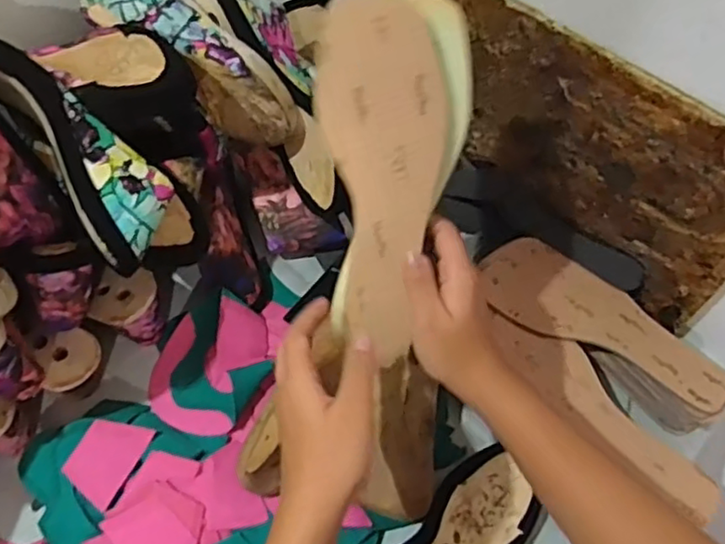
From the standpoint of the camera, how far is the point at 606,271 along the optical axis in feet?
2.138

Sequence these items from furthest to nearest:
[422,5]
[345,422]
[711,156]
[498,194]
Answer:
[498,194] > [711,156] > [422,5] > [345,422]

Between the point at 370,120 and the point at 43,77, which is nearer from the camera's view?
the point at 370,120

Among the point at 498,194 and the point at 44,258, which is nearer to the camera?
the point at 44,258

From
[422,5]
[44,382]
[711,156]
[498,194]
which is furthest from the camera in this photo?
[498,194]

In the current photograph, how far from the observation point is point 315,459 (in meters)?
0.355

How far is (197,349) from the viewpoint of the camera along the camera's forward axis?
0.658 metres

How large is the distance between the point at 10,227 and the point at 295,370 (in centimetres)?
28.9

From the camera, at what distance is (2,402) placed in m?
0.561

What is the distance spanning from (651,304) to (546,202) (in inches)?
5.58

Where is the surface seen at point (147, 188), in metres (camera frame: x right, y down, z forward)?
(-0.178, -0.068, 0.544)

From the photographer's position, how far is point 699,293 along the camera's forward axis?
1.948 feet

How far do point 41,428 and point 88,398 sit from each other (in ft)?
0.177

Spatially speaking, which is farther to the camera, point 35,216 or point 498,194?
point 498,194

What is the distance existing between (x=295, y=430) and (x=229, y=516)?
0.856 feet

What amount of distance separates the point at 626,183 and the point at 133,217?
418 mm

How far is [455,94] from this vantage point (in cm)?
42.4

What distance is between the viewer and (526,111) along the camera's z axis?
608 mm

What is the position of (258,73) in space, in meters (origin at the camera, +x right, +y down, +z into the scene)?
(-0.093, -0.175, 0.592)

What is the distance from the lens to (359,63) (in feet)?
1.396

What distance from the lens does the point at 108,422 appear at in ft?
1.973

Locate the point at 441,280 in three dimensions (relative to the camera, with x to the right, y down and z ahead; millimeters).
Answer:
(52, 7, 431)

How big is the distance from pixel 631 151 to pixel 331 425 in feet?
1.172
